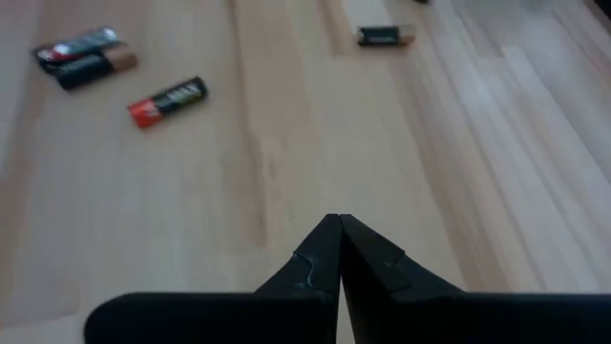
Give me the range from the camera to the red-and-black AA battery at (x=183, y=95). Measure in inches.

The estimated depth of the red-and-black AA battery at (x=183, y=95) from the camera is 8 inches.

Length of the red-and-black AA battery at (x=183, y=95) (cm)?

Along its longest axis, the red-and-black AA battery at (x=183, y=95) measures 5 centimetres.

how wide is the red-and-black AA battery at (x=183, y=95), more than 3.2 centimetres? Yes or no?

No

